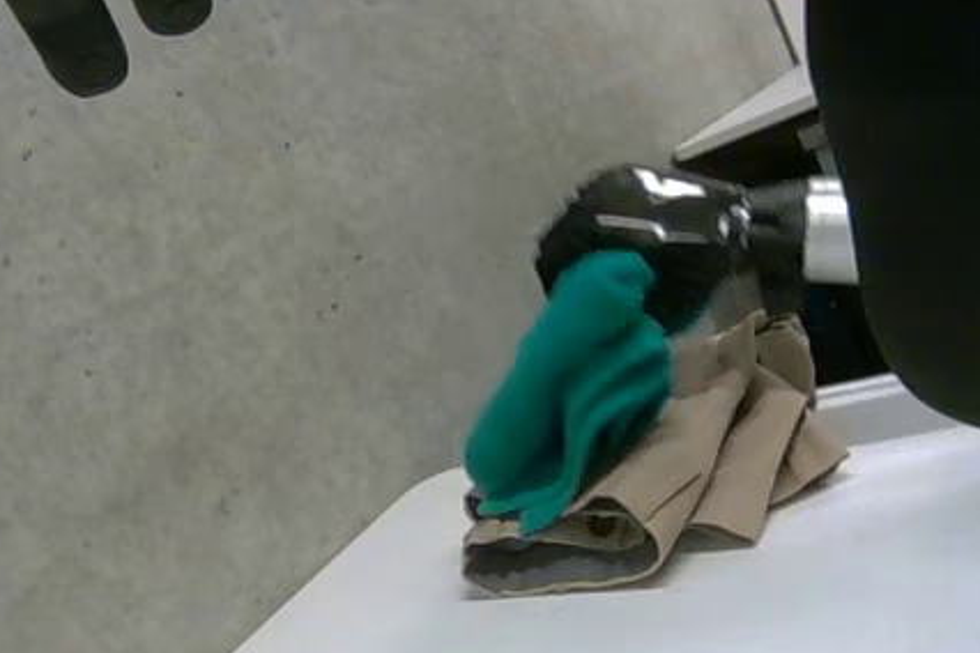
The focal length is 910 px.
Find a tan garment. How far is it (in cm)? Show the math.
Pixel: (735, 444)
Edges: (508, 595), (813, 374)
Apparent size = √((813 - 508)² + (595 - 374)²) = 377 px
Actual size ≈ 26.4 cm
Distance = focal length · actual size / apparent size = 910 · 26.4 / 377 = 63.7 cm
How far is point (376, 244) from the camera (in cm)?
103.1
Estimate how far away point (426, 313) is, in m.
1.066
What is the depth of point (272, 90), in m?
0.972
